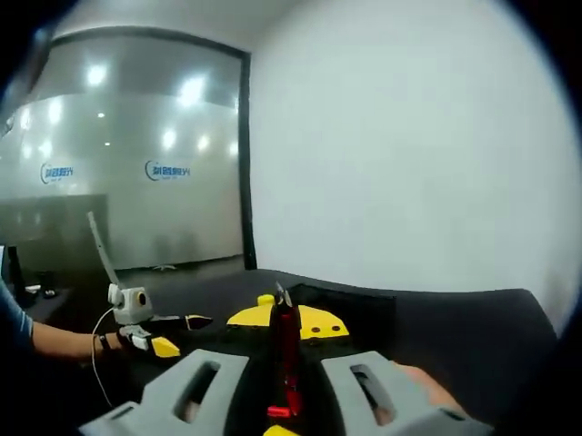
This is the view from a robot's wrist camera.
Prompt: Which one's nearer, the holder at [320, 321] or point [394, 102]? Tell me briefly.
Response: The holder at [320, 321].

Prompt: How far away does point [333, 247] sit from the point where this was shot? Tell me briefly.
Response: Close to 694 mm.

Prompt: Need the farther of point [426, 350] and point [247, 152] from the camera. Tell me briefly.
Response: Point [247, 152] sits farther back.

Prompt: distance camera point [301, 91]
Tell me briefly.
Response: Approximately 761 mm.

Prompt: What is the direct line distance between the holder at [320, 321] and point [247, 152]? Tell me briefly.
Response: About 1100 mm apart.

